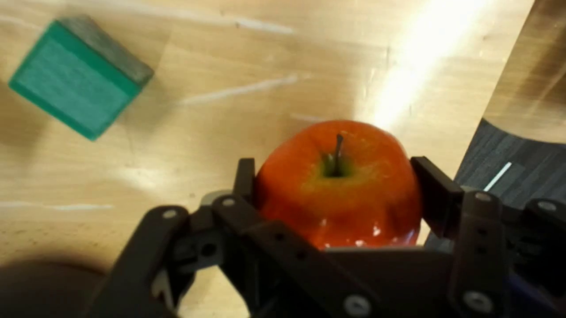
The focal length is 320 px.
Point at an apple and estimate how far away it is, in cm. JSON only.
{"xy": [337, 184], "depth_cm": 12.9}
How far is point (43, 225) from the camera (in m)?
0.205
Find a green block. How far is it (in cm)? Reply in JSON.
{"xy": [81, 77], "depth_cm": 14.0}
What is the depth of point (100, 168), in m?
0.191
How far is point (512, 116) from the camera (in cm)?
34.1
